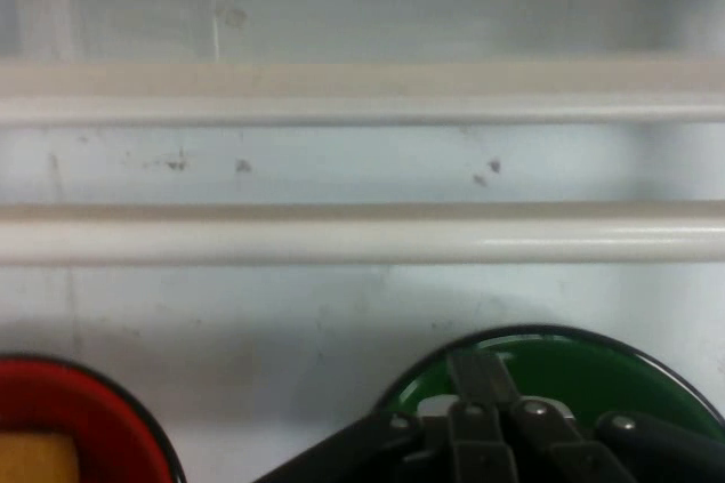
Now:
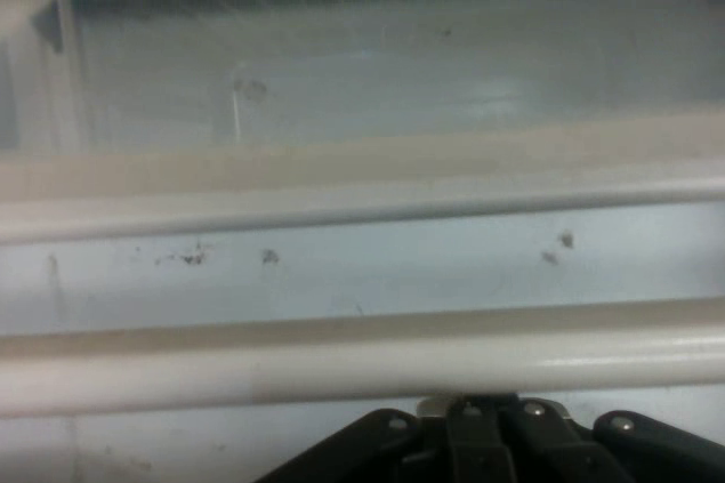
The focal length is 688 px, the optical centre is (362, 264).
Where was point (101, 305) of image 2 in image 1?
[96, 199]
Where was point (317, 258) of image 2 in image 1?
[284, 170]
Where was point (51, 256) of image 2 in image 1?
[52, 155]
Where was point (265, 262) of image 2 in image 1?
[238, 170]
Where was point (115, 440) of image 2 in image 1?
[109, 311]
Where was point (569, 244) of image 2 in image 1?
[496, 170]
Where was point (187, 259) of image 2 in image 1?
[171, 165]
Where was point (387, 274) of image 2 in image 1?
[343, 186]
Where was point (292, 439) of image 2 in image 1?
[258, 317]
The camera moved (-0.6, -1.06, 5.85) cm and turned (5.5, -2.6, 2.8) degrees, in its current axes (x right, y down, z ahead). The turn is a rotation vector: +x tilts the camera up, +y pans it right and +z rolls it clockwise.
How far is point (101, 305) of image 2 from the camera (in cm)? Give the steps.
Same point in image 1: (96, 199)
Lens distortion: small
With the camera's turn undone = (96, 199) rotated by (-5.5, 2.6, -2.8) degrees = (131, 278)
Shift in x = 131 − 101 = 30 px
Pixels from centre = 131 − 362 = -231 px
Depth = (focal length × move right − pixels from centre × move ahead) ÷ shift = (688 × (-0.6) − (-231) × 5.85) ÷ 30 = (-412.8 − (-1351.35)) ÷ 30 = 938.55 ÷ 30 = 31.3 cm
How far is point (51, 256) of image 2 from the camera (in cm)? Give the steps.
Same point in image 1: (52, 155)
Lens distortion: small
With the camera's turn undone = (52, 155) rotated by (-5.5, 2.6, -2.8) degrees = (88, 237)
Shift in x = 88 − 51 = 37 px
Pixels from centre = 88 − 362 = -274 px
Depth = (focal length × move right − pixels from centre × move ahead) ÷ shift = (688 × (-0.6) − (-274) × 5.85) ÷ 37 = (-412.8 − (-1602.9)) ÷ 37 = 1190.1 ÷ 37 = 32.2 cm
